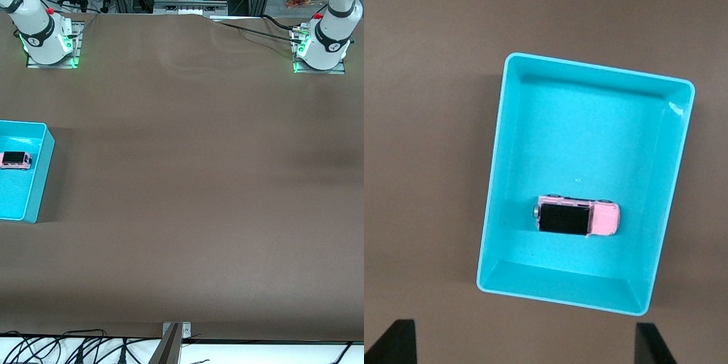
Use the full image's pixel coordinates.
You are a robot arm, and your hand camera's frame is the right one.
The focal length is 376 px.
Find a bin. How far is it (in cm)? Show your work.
Position in the image: (495, 182)
Opposite edges: (563, 302), (602, 66)
Size in pixels = sqrt((602 - 563)**2 + (302 - 66)**2) = 239 px
Actual size ~ 32.2 cm
Depth = focal length * actual size / size in pixels = 376 * 32.2 / 239 = 50.7 cm
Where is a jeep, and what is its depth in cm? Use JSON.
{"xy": [577, 218], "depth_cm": 54.3}
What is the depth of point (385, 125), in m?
0.58
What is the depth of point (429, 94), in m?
0.57
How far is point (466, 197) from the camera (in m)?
0.60
